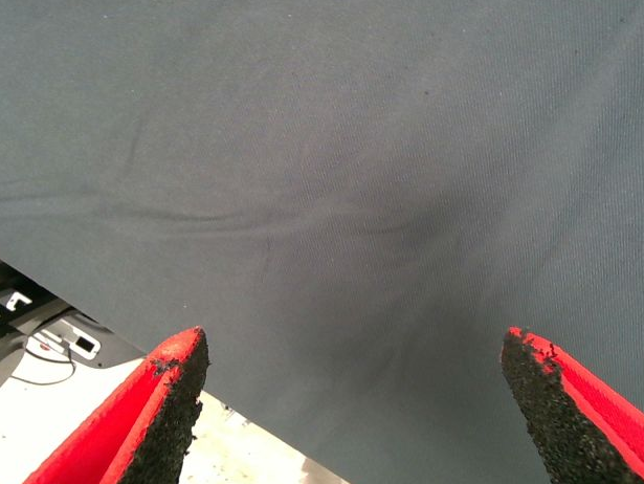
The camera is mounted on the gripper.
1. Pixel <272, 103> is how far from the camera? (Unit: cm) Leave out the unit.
17.1
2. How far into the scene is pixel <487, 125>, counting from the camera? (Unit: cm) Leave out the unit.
16.9
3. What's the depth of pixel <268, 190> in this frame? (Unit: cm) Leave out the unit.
18.3
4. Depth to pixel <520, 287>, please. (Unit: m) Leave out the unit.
0.190
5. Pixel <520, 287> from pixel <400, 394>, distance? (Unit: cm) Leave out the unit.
8.3
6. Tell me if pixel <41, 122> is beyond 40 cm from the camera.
nope
